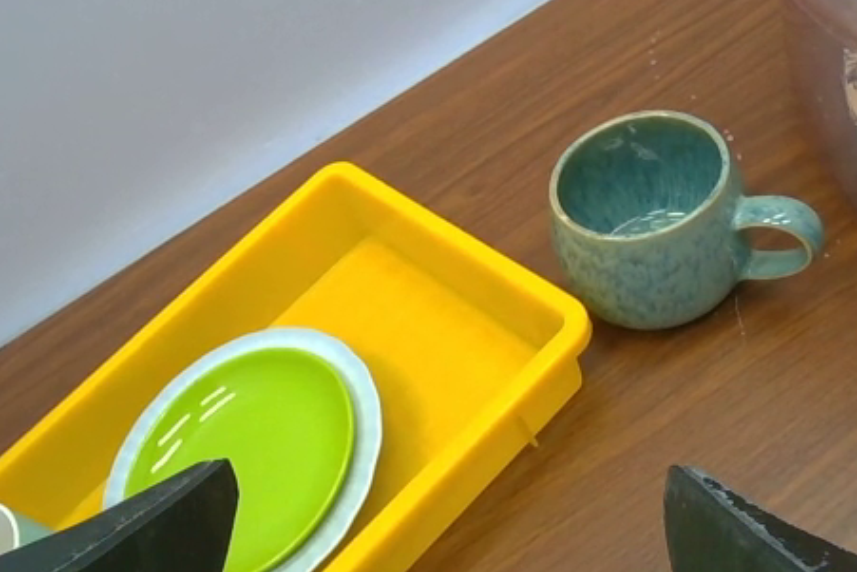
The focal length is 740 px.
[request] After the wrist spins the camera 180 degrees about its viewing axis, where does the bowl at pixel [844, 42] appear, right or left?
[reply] left
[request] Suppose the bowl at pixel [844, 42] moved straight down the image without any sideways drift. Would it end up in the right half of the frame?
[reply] yes
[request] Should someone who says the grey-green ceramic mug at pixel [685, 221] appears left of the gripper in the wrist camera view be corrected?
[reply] yes
